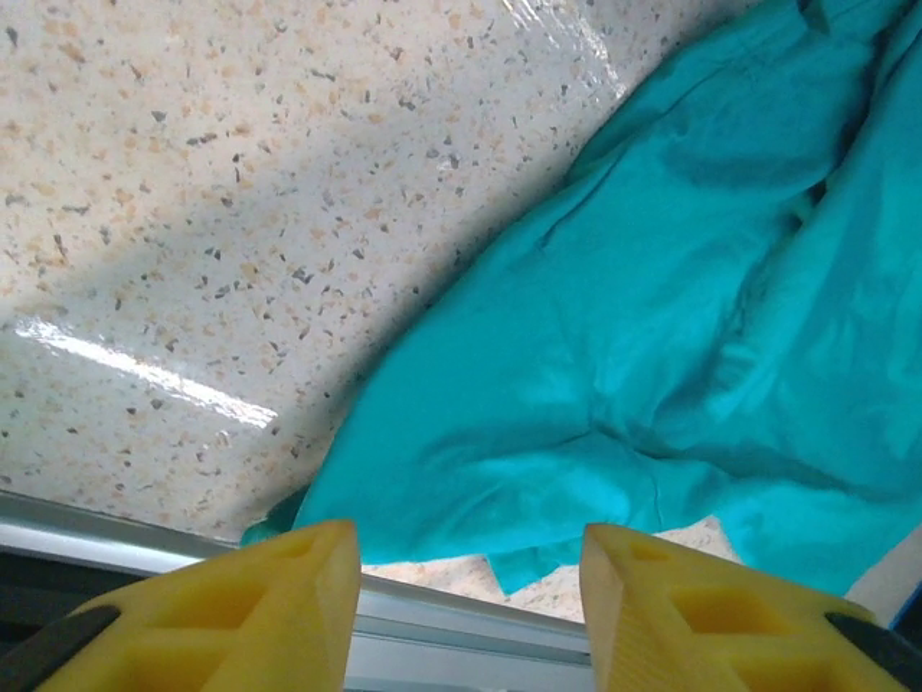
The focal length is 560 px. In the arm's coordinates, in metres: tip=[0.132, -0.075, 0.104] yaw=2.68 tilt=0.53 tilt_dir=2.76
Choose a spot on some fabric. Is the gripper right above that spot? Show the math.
Fabric: at (683, 345)
Spot straight below the gripper: (308, 345)
Offset right in the image: about 0.154 m
Offset up in the image: about -0.031 m
Image right, in the arm's axes = (cos(yaw), sin(yaw)) = (cos(2.68), sin(2.68)) = (-0.895, 0.445)
Image up, in the arm's axes = (-sin(yaw), cos(yaw)) = (-0.445, -0.895)
Move = offset right * image right + offset up * image up = 0.154 * (-0.895, 0.445) + (-0.031) * (-0.445, -0.895) = (-0.124, 0.096) m
New position = tip + move = (0.132, -0.075) + (-0.124, 0.096) = (0.008, 0.021) m
Distance to move = sqrt((-0.124)^2 + 0.096^2) = 0.157 m
Lined up (within 0.02 m)? 0.157 >= 0.02, so no
